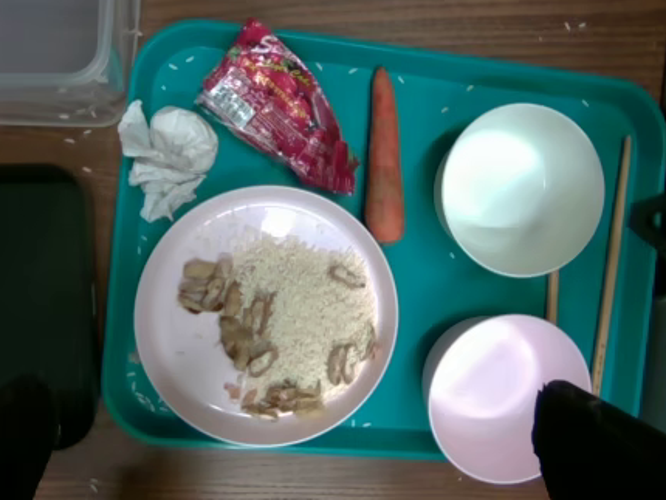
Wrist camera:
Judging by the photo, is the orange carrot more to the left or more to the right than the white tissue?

right

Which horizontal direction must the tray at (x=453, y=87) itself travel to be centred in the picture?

left

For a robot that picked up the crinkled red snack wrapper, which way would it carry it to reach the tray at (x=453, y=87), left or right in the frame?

right

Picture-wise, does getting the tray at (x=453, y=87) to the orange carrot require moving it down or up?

down

